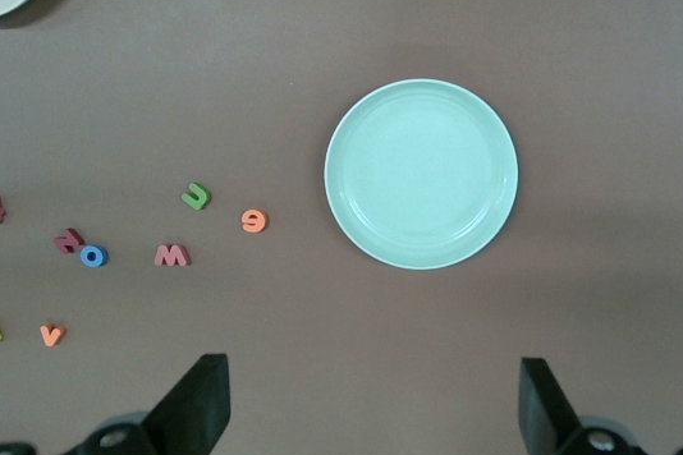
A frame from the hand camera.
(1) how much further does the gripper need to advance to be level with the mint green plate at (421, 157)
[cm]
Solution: 37.0 cm
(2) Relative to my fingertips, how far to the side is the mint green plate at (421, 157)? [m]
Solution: right 0.025 m
